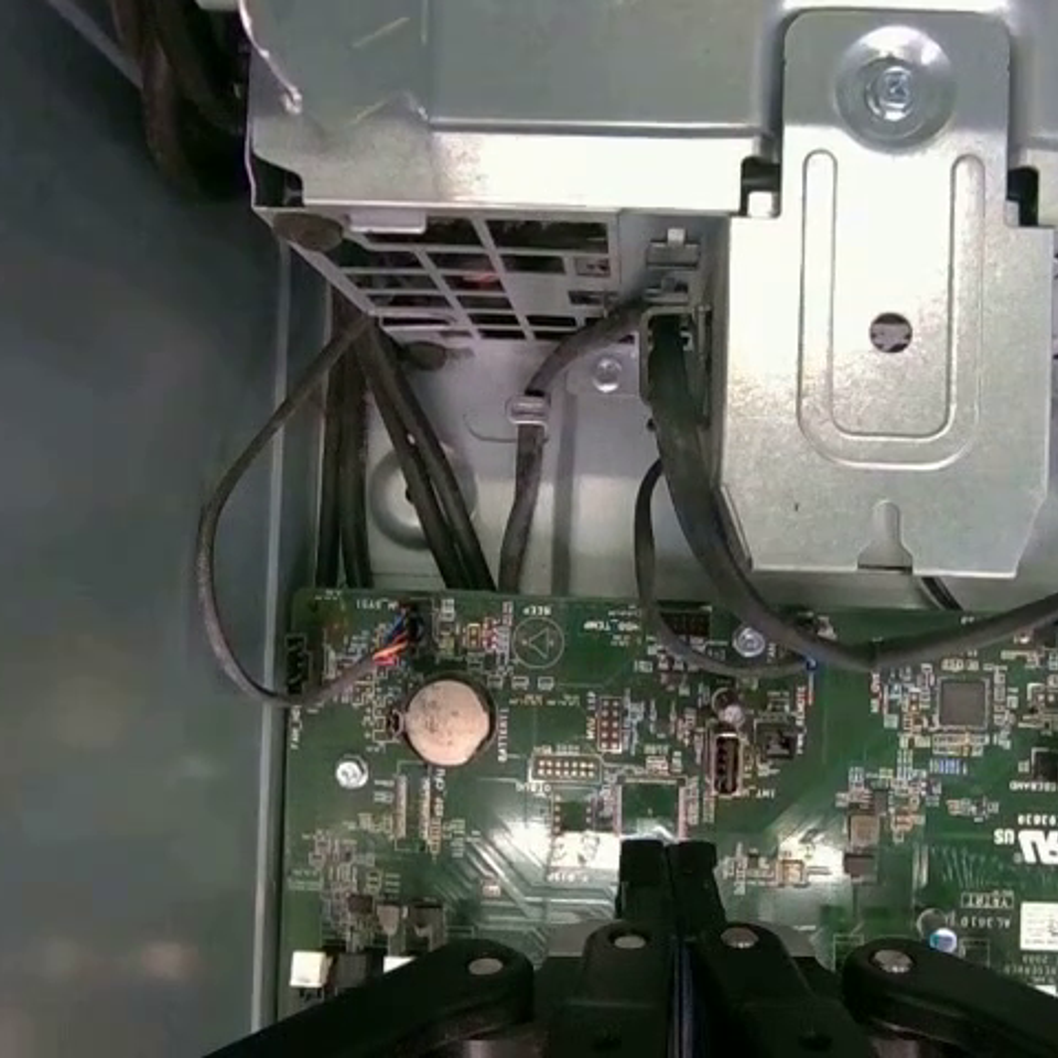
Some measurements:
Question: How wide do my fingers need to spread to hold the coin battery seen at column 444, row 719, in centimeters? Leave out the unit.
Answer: 2.1

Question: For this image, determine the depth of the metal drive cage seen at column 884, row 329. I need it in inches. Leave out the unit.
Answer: 5.1

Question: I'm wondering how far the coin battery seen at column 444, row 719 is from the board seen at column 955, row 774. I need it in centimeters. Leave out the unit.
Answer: 12.2

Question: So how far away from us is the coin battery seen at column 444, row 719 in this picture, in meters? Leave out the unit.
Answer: 0.204

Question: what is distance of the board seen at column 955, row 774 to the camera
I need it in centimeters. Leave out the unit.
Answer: 20.9

